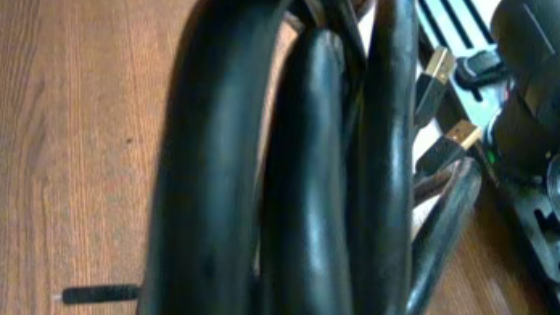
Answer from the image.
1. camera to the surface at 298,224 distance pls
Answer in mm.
It's about 66 mm away.
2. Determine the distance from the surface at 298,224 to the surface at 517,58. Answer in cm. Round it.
About 26 cm, straight-line.
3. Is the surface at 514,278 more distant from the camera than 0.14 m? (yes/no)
yes
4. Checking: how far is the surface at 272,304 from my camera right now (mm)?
62 mm or so.
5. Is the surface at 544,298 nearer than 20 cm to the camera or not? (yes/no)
no
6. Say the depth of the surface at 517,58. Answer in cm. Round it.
The camera is 28 cm from the surface at 517,58.
